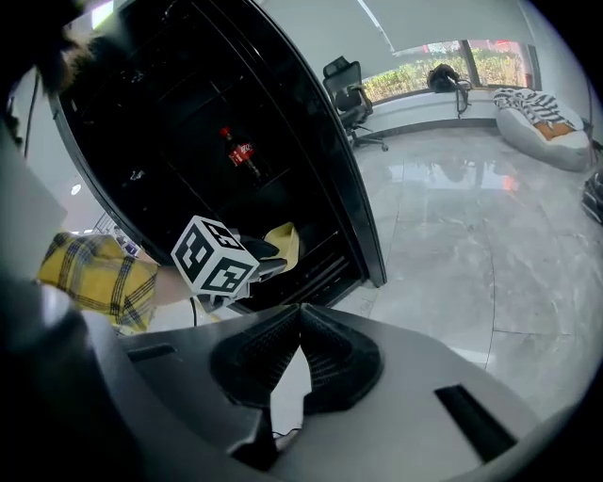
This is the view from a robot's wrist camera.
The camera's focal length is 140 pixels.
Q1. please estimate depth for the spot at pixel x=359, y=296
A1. 19.1 inches

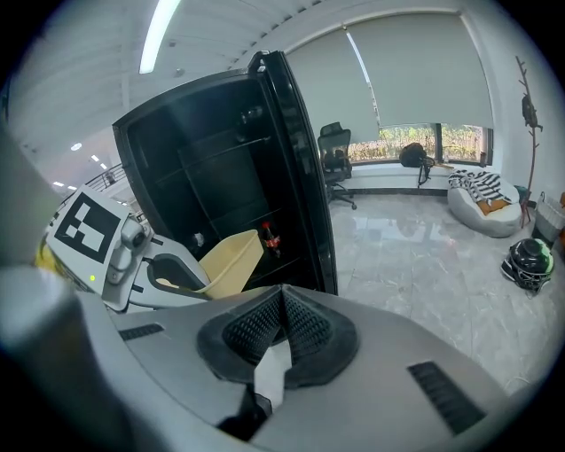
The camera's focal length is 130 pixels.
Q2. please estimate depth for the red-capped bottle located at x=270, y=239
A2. 18.8 inches

